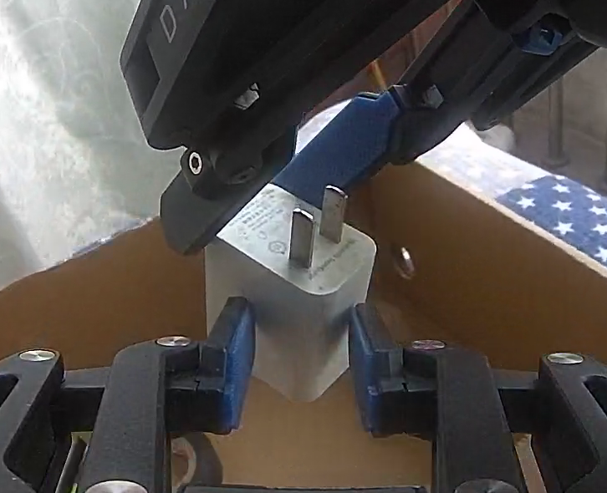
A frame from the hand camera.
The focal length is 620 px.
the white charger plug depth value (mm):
137
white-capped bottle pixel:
White-capped bottle not visible.
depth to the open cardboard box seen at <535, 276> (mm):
238
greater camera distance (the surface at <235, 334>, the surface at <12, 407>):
surface at <235, 334>
